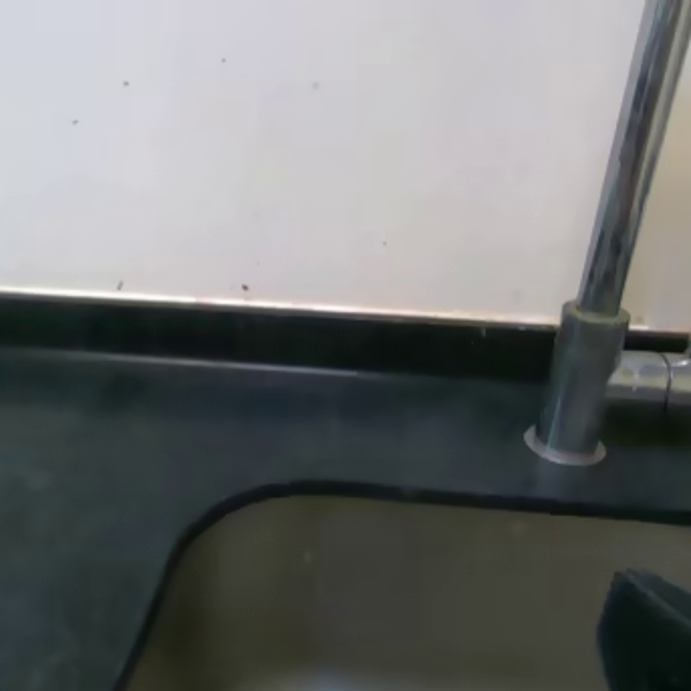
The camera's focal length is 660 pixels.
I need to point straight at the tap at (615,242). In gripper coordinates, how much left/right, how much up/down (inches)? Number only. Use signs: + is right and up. 6.8, -1.4
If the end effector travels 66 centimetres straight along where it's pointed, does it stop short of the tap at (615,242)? No
